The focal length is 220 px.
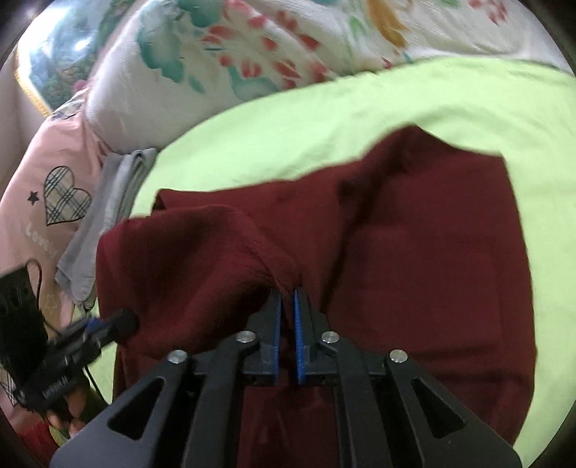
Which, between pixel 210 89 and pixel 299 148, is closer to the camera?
pixel 299 148

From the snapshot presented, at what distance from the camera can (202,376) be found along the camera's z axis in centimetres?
6.9

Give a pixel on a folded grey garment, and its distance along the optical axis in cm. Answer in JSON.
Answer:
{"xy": [107, 215], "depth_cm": 44.4}

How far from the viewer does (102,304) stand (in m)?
0.131

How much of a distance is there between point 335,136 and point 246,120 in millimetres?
185

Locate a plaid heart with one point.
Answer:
(65, 196)

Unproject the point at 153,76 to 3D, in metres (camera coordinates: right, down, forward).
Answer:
(-0.282, -0.346, 0.316)

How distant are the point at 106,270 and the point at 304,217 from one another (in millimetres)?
167

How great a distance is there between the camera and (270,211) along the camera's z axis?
0.593 feet

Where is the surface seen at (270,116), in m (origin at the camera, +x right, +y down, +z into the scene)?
(-0.024, -0.192, 0.313)

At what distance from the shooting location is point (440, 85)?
0.567ft

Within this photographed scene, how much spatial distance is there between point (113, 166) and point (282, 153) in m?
0.628

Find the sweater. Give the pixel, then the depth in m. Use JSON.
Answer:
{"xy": [413, 244], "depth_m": 0.135}

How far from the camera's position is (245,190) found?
0.209m

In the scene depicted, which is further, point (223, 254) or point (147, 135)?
point (147, 135)

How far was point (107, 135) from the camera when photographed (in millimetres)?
486

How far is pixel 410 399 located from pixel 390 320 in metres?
0.078

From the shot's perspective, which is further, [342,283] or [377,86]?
[377,86]

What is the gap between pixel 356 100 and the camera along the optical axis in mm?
237

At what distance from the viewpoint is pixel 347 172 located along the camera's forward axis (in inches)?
6.67
